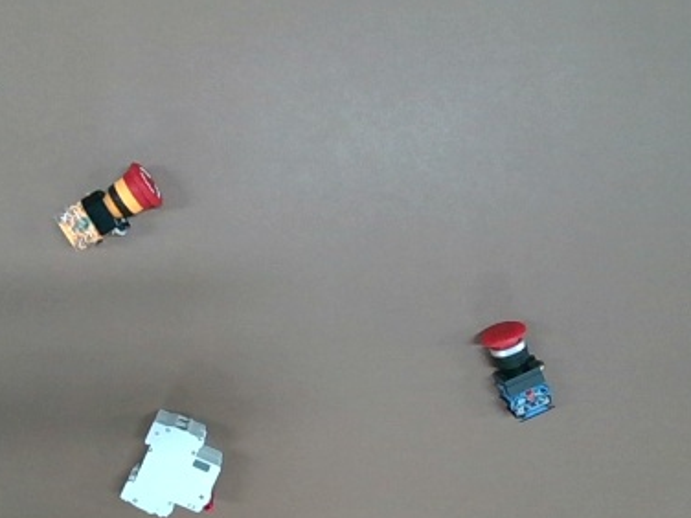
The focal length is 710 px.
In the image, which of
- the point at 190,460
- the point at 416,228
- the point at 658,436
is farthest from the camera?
the point at 658,436

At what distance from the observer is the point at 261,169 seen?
578mm

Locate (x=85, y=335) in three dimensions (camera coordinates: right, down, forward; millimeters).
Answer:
(-216, 63, 572)

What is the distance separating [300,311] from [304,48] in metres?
0.21

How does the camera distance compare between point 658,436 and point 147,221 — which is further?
point 658,436

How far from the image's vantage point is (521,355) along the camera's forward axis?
0.59m

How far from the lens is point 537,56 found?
596mm

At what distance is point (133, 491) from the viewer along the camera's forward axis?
0.55 metres

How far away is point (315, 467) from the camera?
60.6 cm

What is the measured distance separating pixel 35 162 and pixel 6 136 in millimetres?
30

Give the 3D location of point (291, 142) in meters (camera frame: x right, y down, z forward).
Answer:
(-0.044, -0.092, 0.579)

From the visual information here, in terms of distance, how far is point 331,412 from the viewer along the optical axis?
603 millimetres

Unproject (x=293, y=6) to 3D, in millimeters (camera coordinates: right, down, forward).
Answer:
(-42, -194, 569)

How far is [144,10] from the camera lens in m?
0.56

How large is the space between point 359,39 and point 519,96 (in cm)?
13.6

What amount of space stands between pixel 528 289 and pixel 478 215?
0.250ft

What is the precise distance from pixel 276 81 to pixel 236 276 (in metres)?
0.16

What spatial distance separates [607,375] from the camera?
0.63 m

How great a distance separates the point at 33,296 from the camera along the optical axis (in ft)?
1.85

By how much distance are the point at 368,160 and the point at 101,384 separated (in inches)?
11.36

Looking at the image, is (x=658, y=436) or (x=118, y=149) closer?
(x=118, y=149)

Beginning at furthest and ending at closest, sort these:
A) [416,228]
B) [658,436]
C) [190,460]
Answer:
[658,436]
[416,228]
[190,460]
